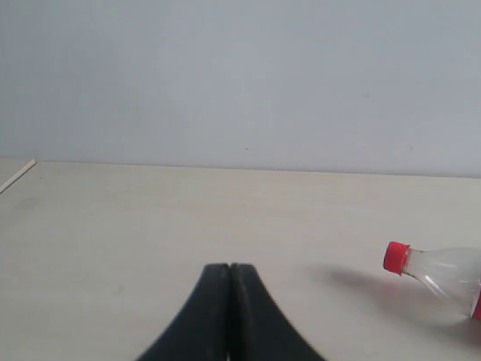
Which side edge of the image is the small red cap at (396, 251) not nearer to than the bottle at (473, 278), left or right? right
Does a tool sliding straight from the bottle at (473, 278) to the small red cap at (396, 251) move toward the image's right edge? no
